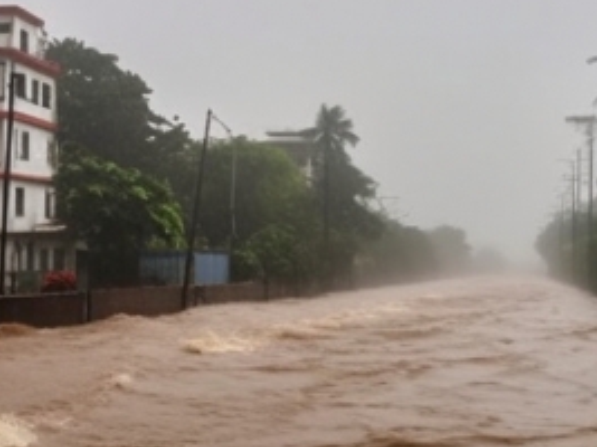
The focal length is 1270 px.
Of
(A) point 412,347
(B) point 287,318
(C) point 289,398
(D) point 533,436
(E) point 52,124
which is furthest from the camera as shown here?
(E) point 52,124

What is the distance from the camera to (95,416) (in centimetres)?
1547

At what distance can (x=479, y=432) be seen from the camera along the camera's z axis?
1475 centimetres

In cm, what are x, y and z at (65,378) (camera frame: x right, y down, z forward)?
(-369, 246, 2002)

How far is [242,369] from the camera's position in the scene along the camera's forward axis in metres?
22.8

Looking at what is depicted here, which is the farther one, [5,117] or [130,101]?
[130,101]

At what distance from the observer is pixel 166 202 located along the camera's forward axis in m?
51.7

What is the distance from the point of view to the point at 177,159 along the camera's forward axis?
65.5 meters

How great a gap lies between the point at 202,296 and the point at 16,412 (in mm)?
30544

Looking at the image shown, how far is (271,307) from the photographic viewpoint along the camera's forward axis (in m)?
50.4

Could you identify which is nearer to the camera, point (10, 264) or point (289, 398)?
point (289, 398)

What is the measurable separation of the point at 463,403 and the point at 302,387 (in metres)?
2.94

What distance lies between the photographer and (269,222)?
67733 millimetres

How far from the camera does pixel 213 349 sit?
2712 centimetres

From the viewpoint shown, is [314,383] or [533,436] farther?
[314,383]

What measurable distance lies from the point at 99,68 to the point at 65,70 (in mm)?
1817

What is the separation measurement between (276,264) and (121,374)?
41.8m

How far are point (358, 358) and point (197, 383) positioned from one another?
21.2ft

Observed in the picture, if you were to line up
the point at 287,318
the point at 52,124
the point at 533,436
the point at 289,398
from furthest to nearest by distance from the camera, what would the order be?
the point at 52,124, the point at 287,318, the point at 289,398, the point at 533,436

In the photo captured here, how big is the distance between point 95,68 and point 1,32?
11275 mm

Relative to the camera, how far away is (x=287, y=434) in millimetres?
14335

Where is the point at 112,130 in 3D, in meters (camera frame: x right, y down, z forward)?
(-8.75, -4.37, 59.55)

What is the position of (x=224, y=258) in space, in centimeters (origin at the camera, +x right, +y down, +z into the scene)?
(-329, 154, 5629)
